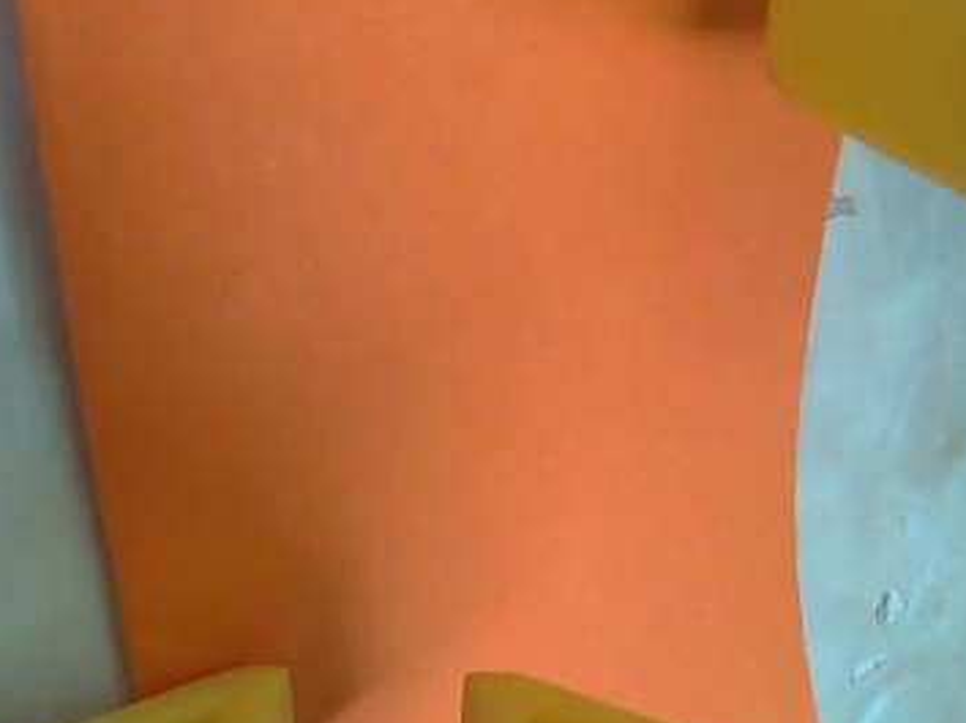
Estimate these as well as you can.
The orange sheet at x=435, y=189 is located 47 millimetres from the end effector's fingertips.
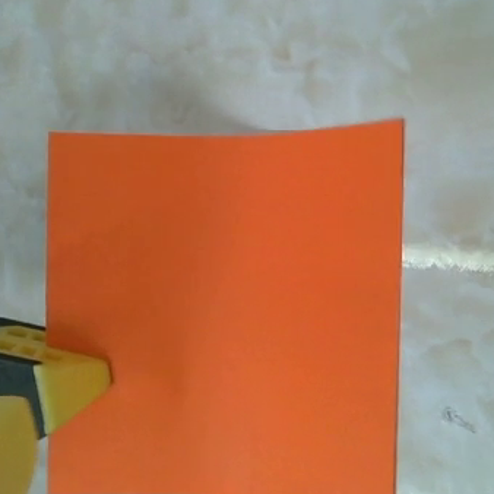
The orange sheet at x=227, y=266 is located 211 millimetres from the end effector's fingertips.
